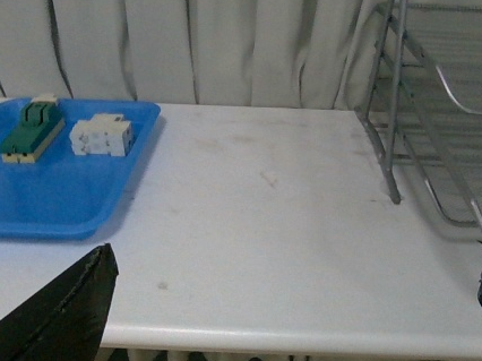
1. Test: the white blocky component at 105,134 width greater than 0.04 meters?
yes
